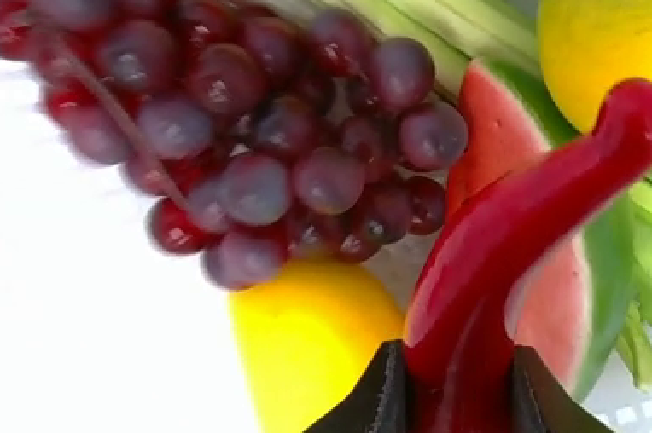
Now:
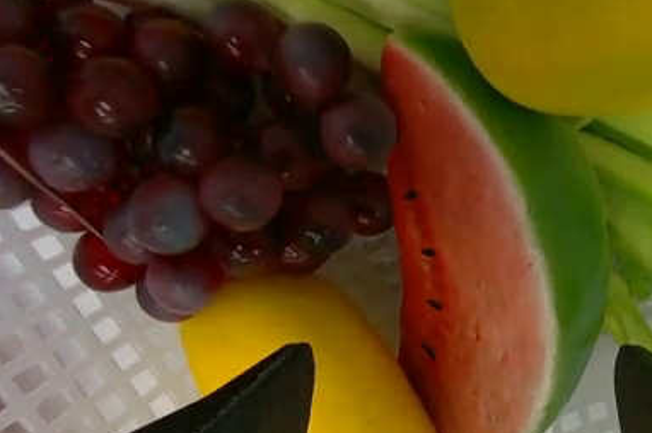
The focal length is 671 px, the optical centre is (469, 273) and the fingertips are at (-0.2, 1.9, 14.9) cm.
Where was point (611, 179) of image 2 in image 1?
[641, 214]
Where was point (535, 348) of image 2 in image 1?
[566, 350]
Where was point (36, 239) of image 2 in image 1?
[111, 199]
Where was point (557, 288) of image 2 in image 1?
[596, 299]
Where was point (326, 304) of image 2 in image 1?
[371, 294]
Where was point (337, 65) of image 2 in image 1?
[424, 79]
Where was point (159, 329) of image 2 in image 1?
[203, 296]
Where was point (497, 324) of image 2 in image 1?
[532, 326]
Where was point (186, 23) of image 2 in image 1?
[288, 24]
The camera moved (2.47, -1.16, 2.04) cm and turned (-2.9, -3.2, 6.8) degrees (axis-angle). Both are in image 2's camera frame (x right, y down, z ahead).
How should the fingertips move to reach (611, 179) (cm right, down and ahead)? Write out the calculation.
In image 1: (641, 214)
Lens distortion: small
With the camera's turn undone = (641, 214) rotated by (2.9, 3.2, -6.8) degrees = (672, 156)
Parallax in x = 672 − 611 = 61 px
Pixels from centre = 672 − 469 = 203 px
Depth = (focal length × move right − pixels from centre × move ahead) ÷ parallax = (671 × 2.47 − 203 × 2.04) ÷ 61 = (1657.37 − 414.12) ÷ 61 = 1243.25 ÷ 61 = 20.4 cm
Right of the camera = (x − centre x) × depth ÷ focal length = (611 − 469) × 20.4 ÷ 671 = 4.3 cm
Down from the camera = (y − centre y) × depth ÷ focal length = (179 − 273) × 20.4 ÷ 671 = -2.9 cm
From the fingertips = (right, down, depth) − fingertips = (4.3, -2.9, 20.4) − (-0.2, 1.9, 14.9) = (4.5, -4.8, 5.5) cm
Between the fingers? no
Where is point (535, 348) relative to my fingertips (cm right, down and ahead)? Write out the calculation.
In image 1: (566, 350)
Lens distortion: small
With the camera's turn undone = (566, 350) rotated by (2.9, 3.2, -6.8) degrees = (611, 302)
Parallax in x = 611 − 535 = 76 px
Pixels from centre = 611 − 469 = 142 px
Depth = (focal length × move right − pixels from centre × move ahead) ÷ parallax = (671 × 2.47 − 142 × 2.04) ÷ 76 = (1657.37 − 289.68) ÷ 76 = 1367.69 ÷ 76 = 18.0 cm
Right of the camera = (x − centre x) × depth ÷ focal length = (535 − 469) × 18.0 ÷ 671 = 1.8 cm
Down from the camera = (y − centre y) × depth ÷ focal length = (348 − 273) × 18.0 ÷ 671 = 2.0 cm
From the fingertips = (right, down, depth) − fingertips = (1.8, 2.0, 18.0) − (-0.2, 1.9, 14.9) = (2.0, 0.1, 3.1) cm
Between the fingers? no
